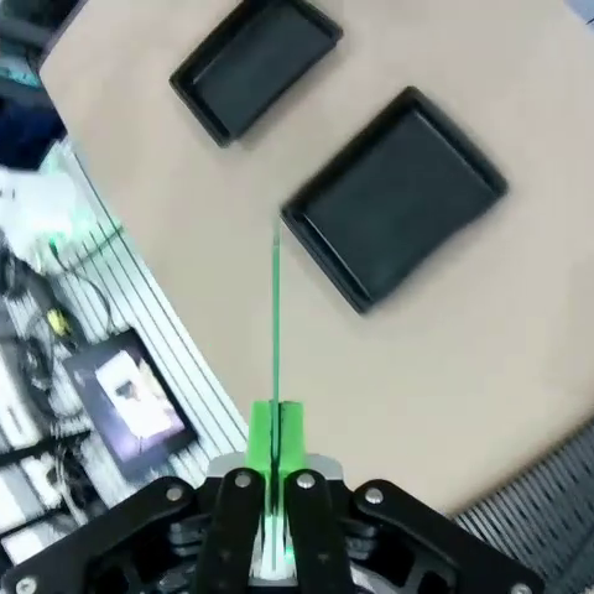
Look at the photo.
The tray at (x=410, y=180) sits 16.2 inches from the camera.
